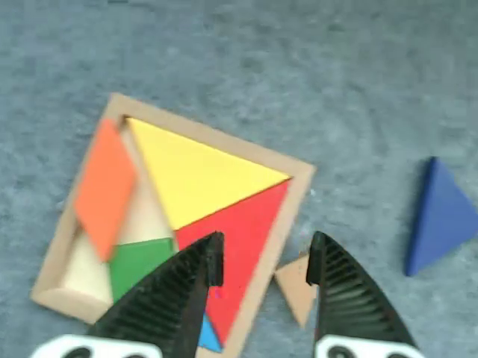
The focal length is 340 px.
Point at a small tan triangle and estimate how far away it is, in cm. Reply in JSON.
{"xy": [301, 294], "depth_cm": 18.3}
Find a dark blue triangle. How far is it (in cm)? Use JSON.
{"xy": [447, 218], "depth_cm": 17.8}
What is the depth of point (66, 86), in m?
0.20
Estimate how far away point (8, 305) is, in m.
0.20
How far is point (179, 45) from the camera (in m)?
0.20
